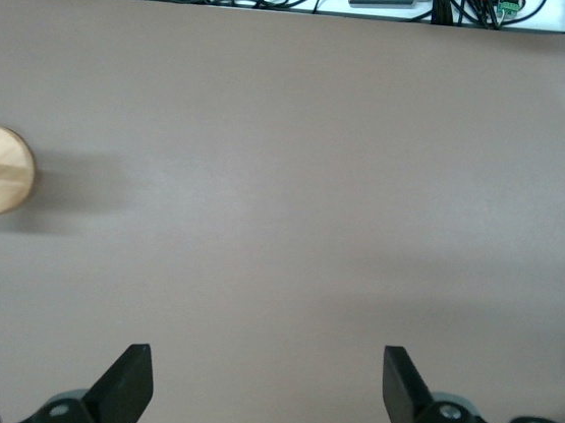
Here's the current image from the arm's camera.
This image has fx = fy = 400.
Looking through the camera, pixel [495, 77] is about 23 inches away.
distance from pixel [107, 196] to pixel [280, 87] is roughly 12 inches
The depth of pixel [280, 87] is 23 inches.
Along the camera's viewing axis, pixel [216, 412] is 23 inches out.
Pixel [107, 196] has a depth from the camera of 23 inches.
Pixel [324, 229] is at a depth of 23 inches.
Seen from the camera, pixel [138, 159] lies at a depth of 23 inches.
